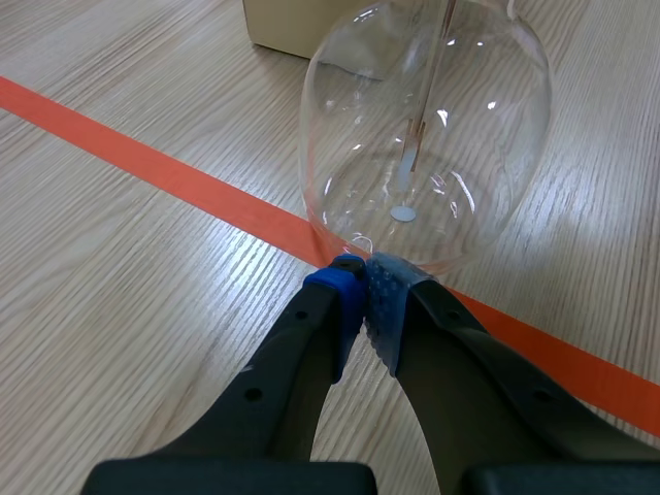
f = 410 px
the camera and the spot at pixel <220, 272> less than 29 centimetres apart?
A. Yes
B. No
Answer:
A
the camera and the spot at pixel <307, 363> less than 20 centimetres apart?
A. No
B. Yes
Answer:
B
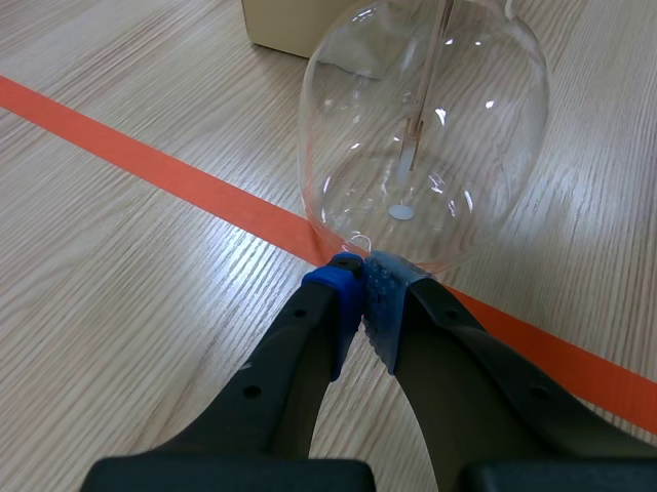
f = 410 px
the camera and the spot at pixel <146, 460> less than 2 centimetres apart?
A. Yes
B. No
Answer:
B
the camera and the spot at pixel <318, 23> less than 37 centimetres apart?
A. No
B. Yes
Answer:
B
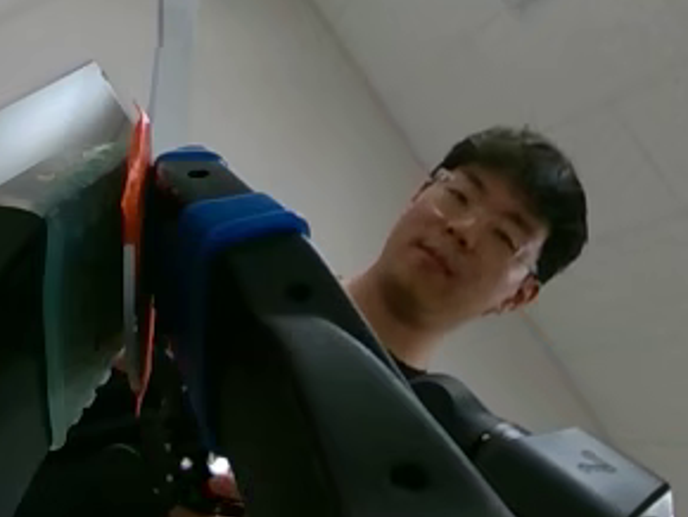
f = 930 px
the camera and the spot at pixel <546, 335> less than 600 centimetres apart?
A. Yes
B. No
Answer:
A
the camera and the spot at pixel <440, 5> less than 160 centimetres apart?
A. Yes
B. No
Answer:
B
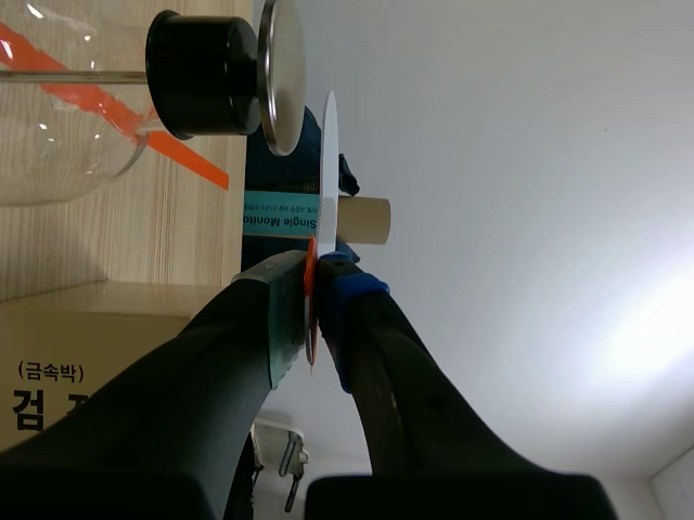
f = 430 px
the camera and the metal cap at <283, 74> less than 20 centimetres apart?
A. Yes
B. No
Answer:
A
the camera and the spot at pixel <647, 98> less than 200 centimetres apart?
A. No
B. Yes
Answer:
B
